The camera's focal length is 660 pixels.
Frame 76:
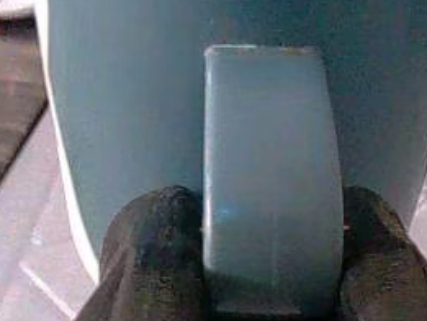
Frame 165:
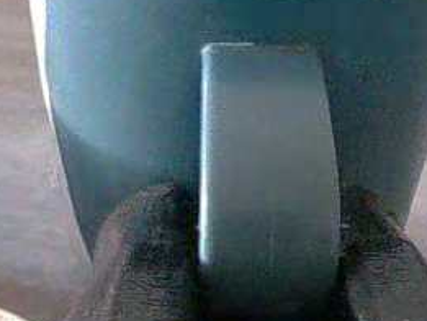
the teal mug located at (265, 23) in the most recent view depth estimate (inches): 3.2
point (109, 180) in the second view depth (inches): 4.1
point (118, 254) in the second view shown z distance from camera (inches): 2.8
